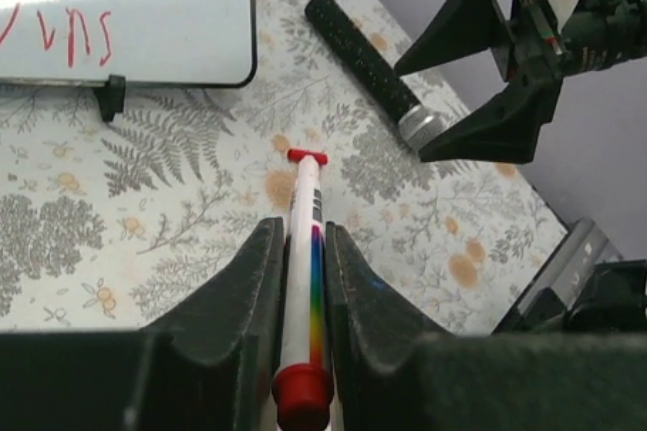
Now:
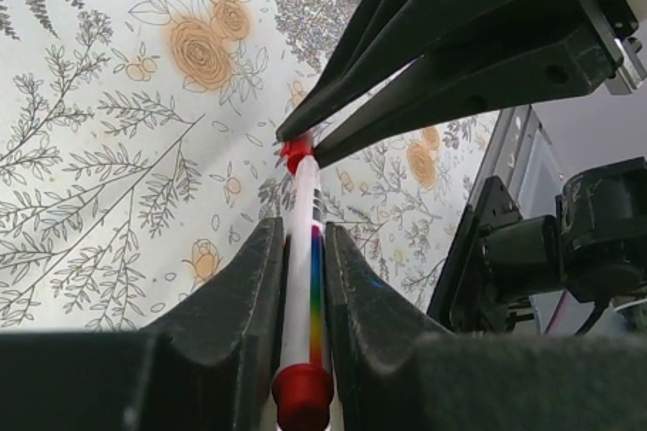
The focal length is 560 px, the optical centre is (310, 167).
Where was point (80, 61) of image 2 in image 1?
[214, 195]
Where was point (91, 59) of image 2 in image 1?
[220, 194]
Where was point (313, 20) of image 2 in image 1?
[371, 171]
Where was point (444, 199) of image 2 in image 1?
[485, 299]
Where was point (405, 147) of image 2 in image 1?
[447, 257]
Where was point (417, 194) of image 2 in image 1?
[456, 292]
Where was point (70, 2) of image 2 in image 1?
[212, 165]
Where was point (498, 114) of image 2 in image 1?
[561, 237]
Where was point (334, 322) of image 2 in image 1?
on the gripper
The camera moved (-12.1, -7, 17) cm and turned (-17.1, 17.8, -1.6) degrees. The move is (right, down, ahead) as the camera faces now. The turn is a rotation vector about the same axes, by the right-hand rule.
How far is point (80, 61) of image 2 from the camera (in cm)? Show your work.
Same point in image 1: (214, 195)
Lens distortion: small
Corrected for the turn = (214, 195) rotated by (17.1, -17.8, 1.6) degrees = (12, 11)
Disparity in x = 12 − 80 = -68 px
Pixels from centre = 12 − 310 = -298 px
Depth = (focal length × move right − pixels from centre × move ahead) / disparity = (560 × (-12.1) − (-298) × 17) / (-68) = (-6776 − (-5066)) / (-68) = -1710 / (-68) = 25.1 cm
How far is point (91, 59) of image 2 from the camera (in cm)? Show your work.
Same point in image 1: (220, 194)
Lens distortion: small
Corrected for the turn = (220, 194) rotated by (17.1, -17.8, 1.6) degrees = (19, 10)
Disparity in x = 19 − 91 = -72 px
Pixels from centre = 19 − 310 = -291 px
Depth = (focal length × move right − pixels from centre × move ahead) / disparity = (560 × (-12.1) − (-291) × 17) / (-72) = (-6776 − (-4947)) / (-72) = -1829 / (-72) = 25.4 cm
